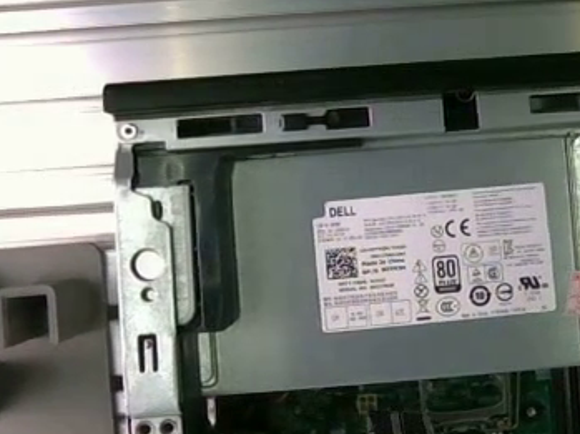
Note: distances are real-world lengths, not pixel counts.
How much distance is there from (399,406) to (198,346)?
0.552ft

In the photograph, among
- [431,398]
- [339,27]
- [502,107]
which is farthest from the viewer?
[339,27]

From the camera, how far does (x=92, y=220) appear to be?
0.39 metres

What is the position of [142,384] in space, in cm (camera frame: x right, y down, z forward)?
(-4.4, 5.1, 20.6)

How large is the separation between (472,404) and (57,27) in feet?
1.03

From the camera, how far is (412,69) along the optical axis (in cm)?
20.3

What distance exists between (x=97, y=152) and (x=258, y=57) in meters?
0.11

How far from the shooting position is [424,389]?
0.34 metres

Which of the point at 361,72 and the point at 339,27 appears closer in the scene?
the point at 361,72

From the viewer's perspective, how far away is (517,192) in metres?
0.21

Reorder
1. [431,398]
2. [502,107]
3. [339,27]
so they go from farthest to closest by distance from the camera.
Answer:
[339,27] > [431,398] > [502,107]

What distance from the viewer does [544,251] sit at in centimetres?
21.1

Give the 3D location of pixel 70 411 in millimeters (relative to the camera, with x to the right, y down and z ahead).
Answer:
(-121, 108, 381)

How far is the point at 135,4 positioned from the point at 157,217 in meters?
0.22

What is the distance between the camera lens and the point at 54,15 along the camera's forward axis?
0.39 metres

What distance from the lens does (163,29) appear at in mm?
382

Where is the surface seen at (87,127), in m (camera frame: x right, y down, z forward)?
(-0.115, -0.052, 0.385)

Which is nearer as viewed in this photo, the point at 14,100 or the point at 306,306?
the point at 306,306

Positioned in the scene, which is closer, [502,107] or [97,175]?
[502,107]

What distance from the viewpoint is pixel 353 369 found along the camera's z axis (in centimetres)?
21.6

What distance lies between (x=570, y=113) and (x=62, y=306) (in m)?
0.26

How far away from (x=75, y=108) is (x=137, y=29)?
5.8cm

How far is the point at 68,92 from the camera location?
386 mm
